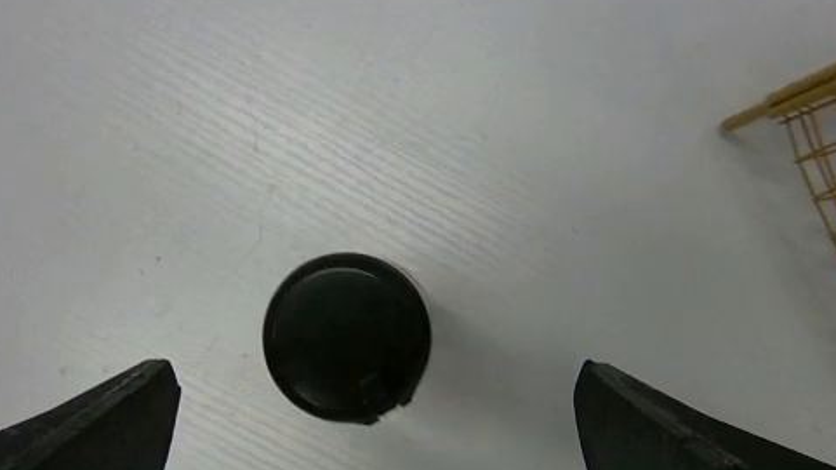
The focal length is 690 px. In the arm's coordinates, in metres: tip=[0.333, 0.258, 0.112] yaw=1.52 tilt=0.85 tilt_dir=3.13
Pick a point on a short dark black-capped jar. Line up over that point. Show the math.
Short dark black-capped jar: at (348, 326)
Going straight down, the gripper lands at: (384, 346)
Gap right in the image ≈ -0.011 m
Gap up in the image ≈ 0.006 m
Image right, in the arm's axes = (cos(yaw), sin(yaw)) = (cos(1.52), sin(1.52)) = (0.051, 0.999)
Image up, in the arm's axes = (-sin(yaw), cos(yaw)) = (-0.999, 0.051)
Move = gap right · image right + gap up · image up = -0.011 · (0.051, 0.999) + 0.006 · (-0.999, 0.051) = (-0.007, -0.011) m
Goal = tip + move = (0.333, 0.258) + (-0.007, -0.011) = (0.326, 0.247) m
Distance to move = √((-0.007)² + (-0.011)²) = 0.013 m
Lined up before moving (within 0.02 m)? 0.013 < 0.02, so yes
